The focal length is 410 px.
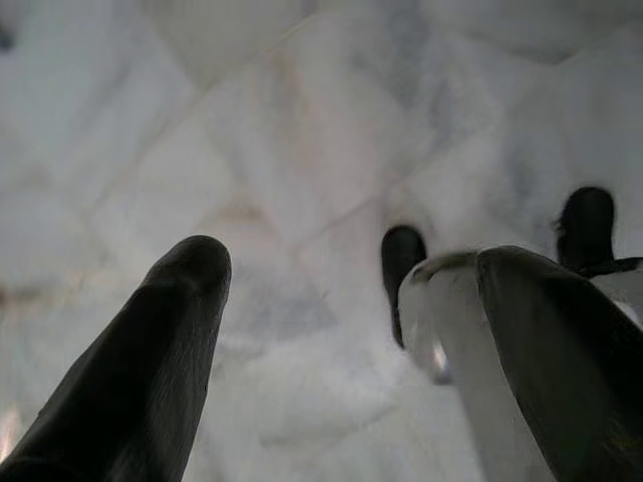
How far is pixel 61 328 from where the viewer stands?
68.1 centimetres

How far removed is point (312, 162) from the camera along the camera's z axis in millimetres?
585

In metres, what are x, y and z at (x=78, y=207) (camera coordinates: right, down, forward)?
(-0.392, -0.056, 0.649)

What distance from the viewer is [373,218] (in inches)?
23.19

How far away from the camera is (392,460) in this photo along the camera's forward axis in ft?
2.112

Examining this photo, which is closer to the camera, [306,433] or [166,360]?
[166,360]

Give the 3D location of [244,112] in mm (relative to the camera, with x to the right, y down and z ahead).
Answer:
(-113, -185, 582)

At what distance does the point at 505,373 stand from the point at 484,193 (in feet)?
1.722

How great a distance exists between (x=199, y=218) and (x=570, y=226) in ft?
1.769

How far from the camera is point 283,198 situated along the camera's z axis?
1.968 feet

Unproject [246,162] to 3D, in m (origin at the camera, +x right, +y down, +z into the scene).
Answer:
(-0.112, -0.117, 0.595)

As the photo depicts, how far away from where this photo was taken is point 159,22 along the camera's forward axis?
22.47 inches

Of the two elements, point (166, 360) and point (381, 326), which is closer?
point (166, 360)

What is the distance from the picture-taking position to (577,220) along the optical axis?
0.559m

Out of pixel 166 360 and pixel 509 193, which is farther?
pixel 509 193

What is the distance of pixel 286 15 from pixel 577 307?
591mm

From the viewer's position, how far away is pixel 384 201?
1.917 ft

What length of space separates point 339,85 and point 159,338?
55.6cm

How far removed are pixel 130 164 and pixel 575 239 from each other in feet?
2.164

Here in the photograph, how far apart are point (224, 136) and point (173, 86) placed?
101 millimetres

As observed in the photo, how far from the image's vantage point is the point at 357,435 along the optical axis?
64.2cm
